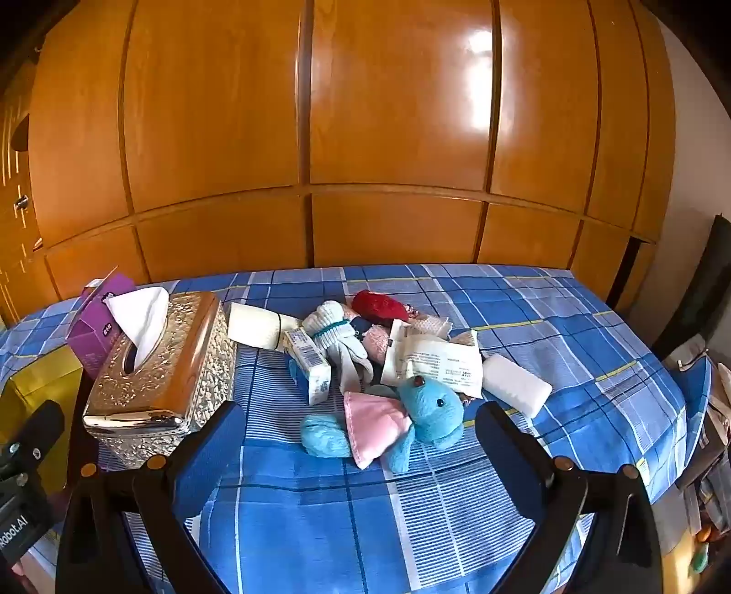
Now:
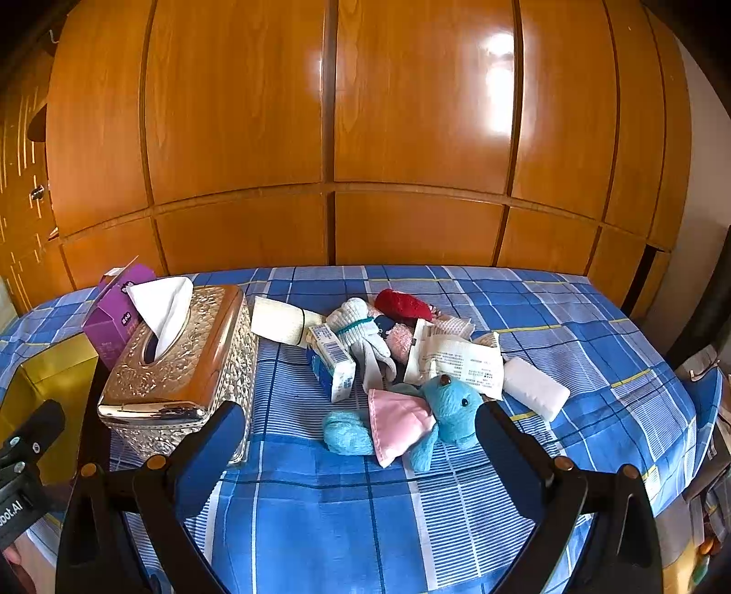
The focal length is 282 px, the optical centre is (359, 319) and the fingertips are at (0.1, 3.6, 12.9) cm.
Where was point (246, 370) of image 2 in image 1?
[223, 377]
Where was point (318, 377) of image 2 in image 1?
[295, 381]
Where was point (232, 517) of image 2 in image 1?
[215, 520]
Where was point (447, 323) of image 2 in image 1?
[424, 322]
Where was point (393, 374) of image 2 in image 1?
[370, 376]
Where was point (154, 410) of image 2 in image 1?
[136, 419]
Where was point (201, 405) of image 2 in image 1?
[178, 412]
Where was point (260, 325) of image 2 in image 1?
[236, 331]
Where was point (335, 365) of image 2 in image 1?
[310, 368]
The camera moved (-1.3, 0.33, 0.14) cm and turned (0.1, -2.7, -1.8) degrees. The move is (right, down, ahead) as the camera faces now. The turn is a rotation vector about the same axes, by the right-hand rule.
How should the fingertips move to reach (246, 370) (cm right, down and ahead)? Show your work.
Same point in image 1: (223, 377)
Lens distortion: too large to triangulate
Depth by eye ≈ 24.4 cm
Right of the camera ≈ -10.6 cm
Down from the camera ≈ 4.8 cm
From the fingertips = (right, down, depth) - fingertips = (-10.6, 4.8, 24.4) - (0.1, 3.6, 12.9) = (-10.7, 1.2, 11.5) cm
Would the fingertips close on that exact spot? no
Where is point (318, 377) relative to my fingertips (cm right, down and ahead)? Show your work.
Same point in image 1: (295, 381)
Lens distortion: too large to triangulate
Depth by eye ≈ 30.1 cm
Right of the camera ≈ -4.5 cm
Down from the camera ≈ 6.4 cm
From the fingertips = (right, down, depth) - fingertips = (-4.5, 6.4, 30.1) - (0.1, 3.6, 12.9) = (-4.6, 2.8, 17.2) cm
Would the fingertips close on that exact spot? no
